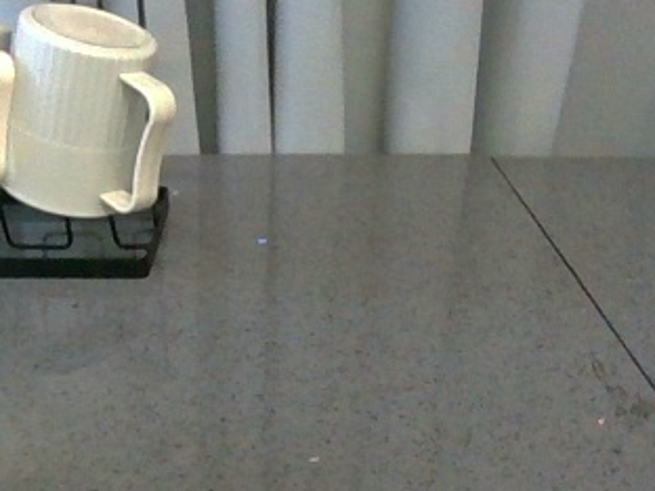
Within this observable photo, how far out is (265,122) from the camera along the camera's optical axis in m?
0.750

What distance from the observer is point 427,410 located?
395 millimetres

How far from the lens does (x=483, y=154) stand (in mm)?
770

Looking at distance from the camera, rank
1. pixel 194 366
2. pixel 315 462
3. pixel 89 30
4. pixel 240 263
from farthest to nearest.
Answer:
pixel 240 263 → pixel 89 30 → pixel 194 366 → pixel 315 462

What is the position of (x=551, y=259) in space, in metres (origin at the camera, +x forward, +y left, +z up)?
(0.563, -0.143, -0.010)

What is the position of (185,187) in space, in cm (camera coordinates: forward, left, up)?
(66.9, 11.4, 4.5)

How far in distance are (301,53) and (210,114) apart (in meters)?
0.097

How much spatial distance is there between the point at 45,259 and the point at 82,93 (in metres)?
0.119

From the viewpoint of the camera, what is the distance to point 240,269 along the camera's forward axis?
0.529 m

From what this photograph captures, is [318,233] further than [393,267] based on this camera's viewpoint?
Yes

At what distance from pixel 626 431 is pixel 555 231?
0.236 m

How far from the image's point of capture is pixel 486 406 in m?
0.402

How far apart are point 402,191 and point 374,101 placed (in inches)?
5.15

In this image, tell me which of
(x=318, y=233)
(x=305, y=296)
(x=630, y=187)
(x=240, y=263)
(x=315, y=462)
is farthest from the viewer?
(x=630, y=187)

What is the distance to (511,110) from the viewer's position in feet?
2.508

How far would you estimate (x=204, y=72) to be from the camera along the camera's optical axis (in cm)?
74.2

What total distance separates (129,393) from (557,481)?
198mm

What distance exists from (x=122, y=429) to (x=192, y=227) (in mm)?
247

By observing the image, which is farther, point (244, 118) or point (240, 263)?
point (244, 118)

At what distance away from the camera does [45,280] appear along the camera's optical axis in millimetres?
504

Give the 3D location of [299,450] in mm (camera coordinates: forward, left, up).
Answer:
(362, 13, -90)

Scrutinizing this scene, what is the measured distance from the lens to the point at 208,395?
1.297 feet

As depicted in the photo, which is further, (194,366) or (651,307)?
(651,307)
